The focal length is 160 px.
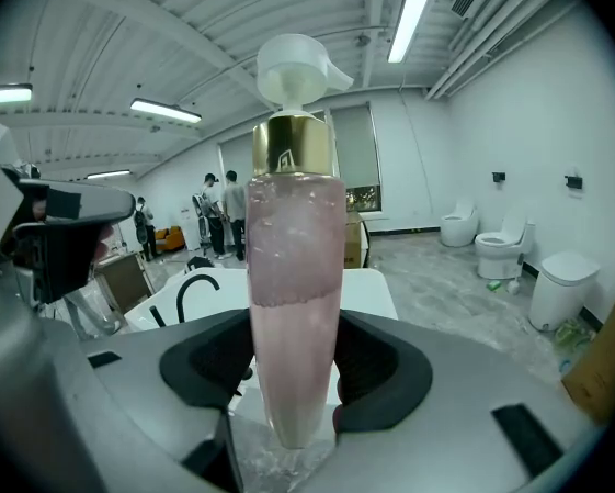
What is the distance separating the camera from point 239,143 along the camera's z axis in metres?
2.995

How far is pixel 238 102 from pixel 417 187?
3.470 meters

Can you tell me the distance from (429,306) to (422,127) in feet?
9.197

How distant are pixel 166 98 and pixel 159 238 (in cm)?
377.1

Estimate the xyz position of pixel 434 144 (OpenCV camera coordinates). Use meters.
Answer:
(2.204, -1.669, 2.132)

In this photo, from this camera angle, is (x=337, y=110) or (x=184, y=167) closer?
(x=337, y=110)

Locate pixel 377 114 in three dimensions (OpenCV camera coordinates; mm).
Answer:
(1258, -2237, 2246)

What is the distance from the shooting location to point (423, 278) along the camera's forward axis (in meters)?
1.573

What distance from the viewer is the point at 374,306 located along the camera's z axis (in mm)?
687

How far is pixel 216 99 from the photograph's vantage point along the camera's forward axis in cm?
184.0

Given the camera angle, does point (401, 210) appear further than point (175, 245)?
No

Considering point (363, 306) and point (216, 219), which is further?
point (216, 219)

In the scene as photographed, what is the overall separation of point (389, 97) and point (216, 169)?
3.788 metres

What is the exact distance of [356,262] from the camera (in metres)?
1.814

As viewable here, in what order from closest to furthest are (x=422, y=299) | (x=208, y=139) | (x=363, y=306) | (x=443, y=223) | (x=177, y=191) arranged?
1. (x=363, y=306)
2. (x=422, y=299)
3. (x=443, y=223)
4. (x=208, y=139)
5. (x=177, y=191)

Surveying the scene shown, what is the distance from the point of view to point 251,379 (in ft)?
1.366

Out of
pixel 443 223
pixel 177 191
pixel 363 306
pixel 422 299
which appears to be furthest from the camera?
pixel 177 191

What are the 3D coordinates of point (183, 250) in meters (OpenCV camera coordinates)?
(-3.284, 0.177, 3.749)

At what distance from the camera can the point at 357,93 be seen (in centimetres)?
219.2

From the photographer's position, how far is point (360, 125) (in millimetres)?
2432

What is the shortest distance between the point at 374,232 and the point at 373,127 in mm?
1870

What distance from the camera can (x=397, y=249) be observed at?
2.302 meters

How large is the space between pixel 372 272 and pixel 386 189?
7.654 ft
